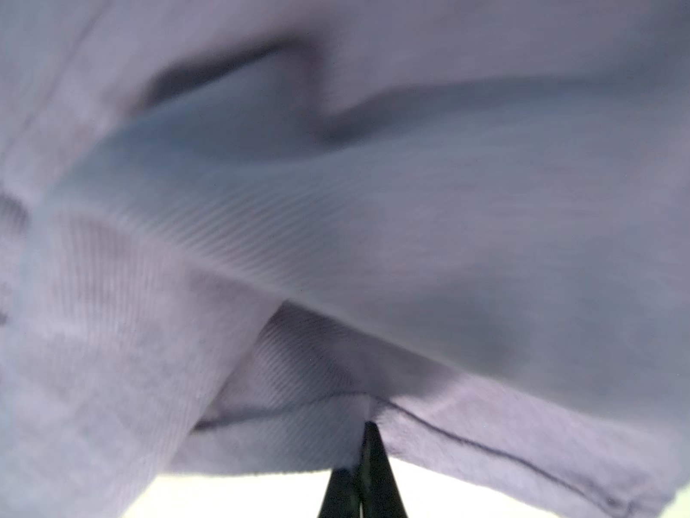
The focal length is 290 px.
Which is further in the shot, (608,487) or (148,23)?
(608,487)

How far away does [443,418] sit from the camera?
0.350 ft

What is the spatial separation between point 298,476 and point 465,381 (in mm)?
80

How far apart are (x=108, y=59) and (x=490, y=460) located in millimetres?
162

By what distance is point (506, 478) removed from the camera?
11.0 centimetres

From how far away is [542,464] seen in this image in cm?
10.8

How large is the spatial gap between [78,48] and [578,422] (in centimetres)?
17.7

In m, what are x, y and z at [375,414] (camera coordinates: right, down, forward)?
(0.011, 0.051, 0.101)

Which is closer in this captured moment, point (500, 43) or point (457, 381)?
point (500, 43)

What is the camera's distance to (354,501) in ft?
0.20

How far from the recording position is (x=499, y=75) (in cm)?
7.7

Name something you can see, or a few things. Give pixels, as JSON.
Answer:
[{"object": "trousers", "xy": [429, 269]}]

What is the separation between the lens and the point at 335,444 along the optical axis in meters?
0.09

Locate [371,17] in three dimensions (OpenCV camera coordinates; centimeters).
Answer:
(0.6, -5.4, 7.1)

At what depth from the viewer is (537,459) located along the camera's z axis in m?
0.11

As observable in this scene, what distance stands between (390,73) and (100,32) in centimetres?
6.5

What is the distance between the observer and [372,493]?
0.207ft
